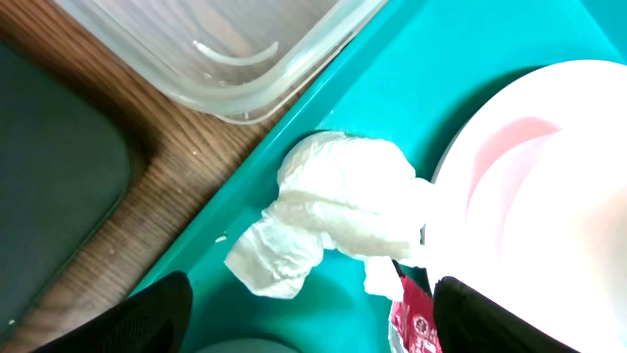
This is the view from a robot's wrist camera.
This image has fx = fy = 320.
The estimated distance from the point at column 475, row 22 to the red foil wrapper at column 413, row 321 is 16.9cm.
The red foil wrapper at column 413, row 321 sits 15.5cm from the camera.
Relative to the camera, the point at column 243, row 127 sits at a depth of 17.0cm.
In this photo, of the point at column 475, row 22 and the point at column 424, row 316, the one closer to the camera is the point at column 424, row 316.
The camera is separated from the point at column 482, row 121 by 17.0cm.
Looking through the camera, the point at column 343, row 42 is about 16.7cm away.
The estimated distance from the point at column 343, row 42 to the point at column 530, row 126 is 12.1cm.
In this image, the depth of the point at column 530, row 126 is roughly 18.6cm.
